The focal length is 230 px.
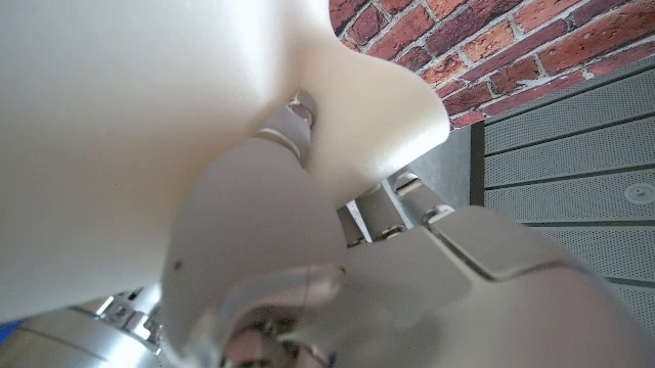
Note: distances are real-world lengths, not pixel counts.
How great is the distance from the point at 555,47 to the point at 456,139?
0.966 metres

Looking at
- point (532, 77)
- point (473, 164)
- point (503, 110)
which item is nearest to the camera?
point (532, 77)

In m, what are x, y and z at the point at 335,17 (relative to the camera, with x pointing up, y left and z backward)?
(0.344, -0.027, -0.495)

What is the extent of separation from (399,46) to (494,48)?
194mm

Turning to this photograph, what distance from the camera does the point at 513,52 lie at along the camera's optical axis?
1.599 feet

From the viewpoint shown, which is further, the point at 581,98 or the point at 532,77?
the point at 581,98

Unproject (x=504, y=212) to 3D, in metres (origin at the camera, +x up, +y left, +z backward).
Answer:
(-0.106, -0.949, -1.192)

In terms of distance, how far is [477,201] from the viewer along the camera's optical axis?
1.320 metres

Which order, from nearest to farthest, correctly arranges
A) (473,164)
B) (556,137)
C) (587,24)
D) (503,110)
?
(587,24)
(503,110)
(556,137)
(473,164)

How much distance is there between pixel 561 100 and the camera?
3.651 ft

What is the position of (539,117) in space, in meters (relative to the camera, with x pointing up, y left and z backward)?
(0.346, -1.120, -1.175)

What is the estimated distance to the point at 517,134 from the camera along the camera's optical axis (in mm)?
1241

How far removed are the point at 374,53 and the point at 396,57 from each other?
5.5 centimetres

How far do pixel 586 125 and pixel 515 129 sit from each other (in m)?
0.273

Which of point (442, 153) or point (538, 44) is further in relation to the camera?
point (442, 153)

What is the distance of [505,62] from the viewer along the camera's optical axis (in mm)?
514

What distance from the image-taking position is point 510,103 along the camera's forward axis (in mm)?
587

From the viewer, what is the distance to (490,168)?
130.9 cm

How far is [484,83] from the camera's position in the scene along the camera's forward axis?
57.3 cm

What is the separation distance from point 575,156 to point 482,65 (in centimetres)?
90.7

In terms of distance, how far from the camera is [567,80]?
49.6cm

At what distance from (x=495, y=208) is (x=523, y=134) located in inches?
15.20
